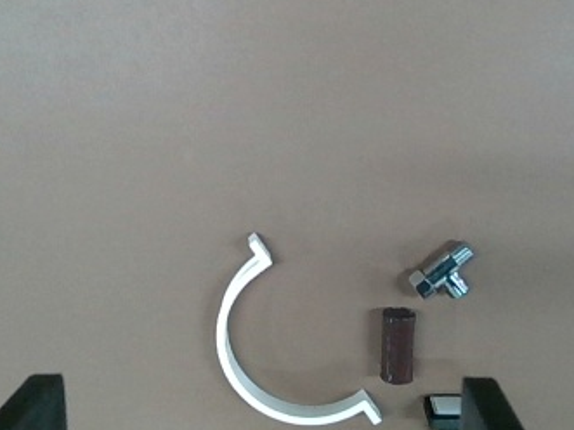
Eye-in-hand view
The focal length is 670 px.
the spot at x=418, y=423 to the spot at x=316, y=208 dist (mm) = 222
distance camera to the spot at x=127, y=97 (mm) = 578
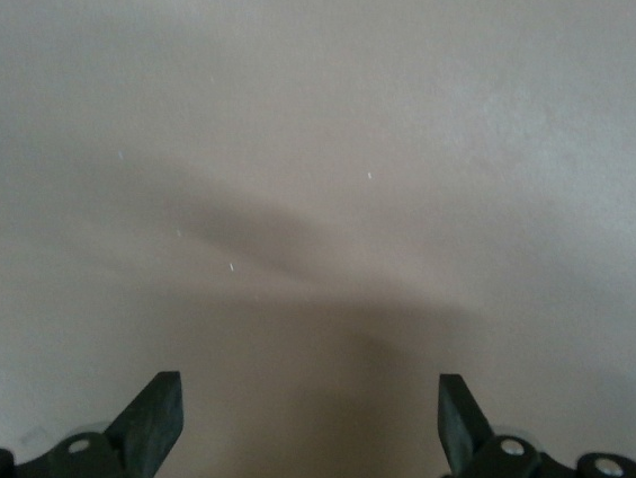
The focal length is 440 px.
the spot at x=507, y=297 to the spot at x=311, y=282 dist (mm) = 122
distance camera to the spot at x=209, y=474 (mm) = 309
